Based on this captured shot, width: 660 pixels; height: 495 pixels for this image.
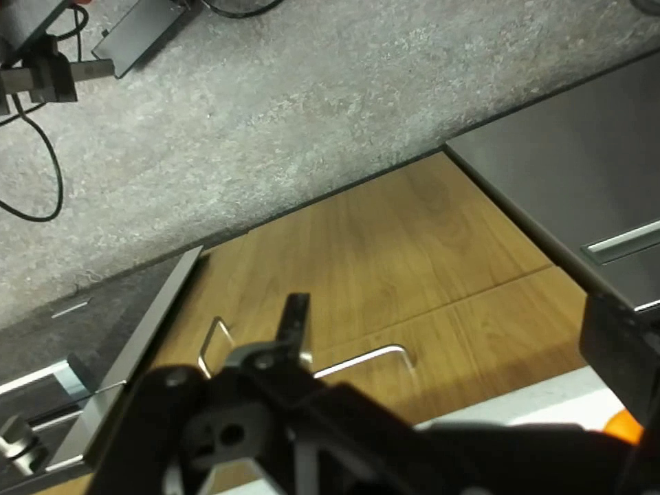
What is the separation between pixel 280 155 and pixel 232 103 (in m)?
0.15

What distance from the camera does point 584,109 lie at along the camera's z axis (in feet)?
2.96

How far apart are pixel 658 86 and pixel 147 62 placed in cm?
98.3

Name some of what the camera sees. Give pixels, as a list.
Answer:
- handle (364, 359)

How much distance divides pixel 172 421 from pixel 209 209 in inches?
44.65

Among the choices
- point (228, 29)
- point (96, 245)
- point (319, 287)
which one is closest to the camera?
point (319, 287)

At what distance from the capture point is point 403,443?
0.273 ft

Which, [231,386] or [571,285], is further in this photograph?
[571,285]

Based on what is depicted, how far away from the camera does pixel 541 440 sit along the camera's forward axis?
92 millimetres

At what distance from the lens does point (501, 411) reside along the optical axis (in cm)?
36.6

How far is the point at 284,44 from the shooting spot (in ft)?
3.54

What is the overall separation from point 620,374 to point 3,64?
0.43 meters

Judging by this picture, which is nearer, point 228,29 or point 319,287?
point 319,287

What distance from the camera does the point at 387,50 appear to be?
109.4cm

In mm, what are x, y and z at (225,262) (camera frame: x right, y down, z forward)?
(-201, 30, 974)

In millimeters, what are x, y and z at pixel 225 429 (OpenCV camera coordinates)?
(-23, 41, 114)

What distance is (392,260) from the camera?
69.5 centimetres

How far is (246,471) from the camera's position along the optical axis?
450 mm
